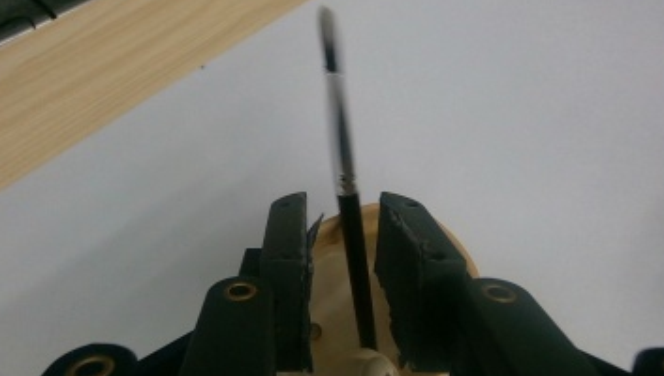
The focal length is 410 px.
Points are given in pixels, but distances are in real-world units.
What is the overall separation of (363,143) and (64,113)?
0.182 meters

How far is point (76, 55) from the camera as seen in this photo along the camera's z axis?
9.96 inches

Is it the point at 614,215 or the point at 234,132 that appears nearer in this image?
the point at 234,132

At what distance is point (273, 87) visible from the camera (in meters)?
0.246

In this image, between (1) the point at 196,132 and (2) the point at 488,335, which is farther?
(1) the point at 196,132

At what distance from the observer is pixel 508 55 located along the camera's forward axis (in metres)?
0.289

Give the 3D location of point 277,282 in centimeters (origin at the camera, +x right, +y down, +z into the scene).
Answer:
(-1.0, 1.8, 7.7)

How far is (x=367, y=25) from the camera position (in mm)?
275

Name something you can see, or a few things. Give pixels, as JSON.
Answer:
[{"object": "brush", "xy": [345, 177]}]

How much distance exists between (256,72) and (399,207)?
0.177m

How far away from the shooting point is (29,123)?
0.764ft

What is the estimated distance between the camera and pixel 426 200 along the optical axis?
0.783 feet

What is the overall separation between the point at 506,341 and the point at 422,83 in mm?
228

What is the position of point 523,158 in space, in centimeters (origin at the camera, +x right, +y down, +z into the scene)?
(11.9, -1.8, 26.1)

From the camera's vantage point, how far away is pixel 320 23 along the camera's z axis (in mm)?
269

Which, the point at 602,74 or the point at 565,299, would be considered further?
the point at 602,74

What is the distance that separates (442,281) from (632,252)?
23.8 centimetres

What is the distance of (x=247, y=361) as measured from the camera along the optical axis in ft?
0.177
